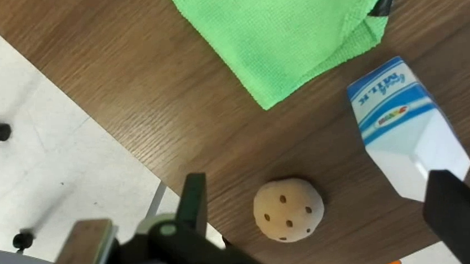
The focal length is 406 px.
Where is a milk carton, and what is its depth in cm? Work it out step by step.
Pixel: (408, 129)
Opposite edges: (369, 155), (441, 110)
Size in the image = √((441 - 369)² + (155 - 110)²) = 85 px
Physical size ≈ 3.9 cm
Depth = focal length · physical size / size in the image = 406 · 3.9 / 85 = 18.6 cm
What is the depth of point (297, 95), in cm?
28.1
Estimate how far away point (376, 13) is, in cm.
22.4
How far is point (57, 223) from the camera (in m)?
1.35
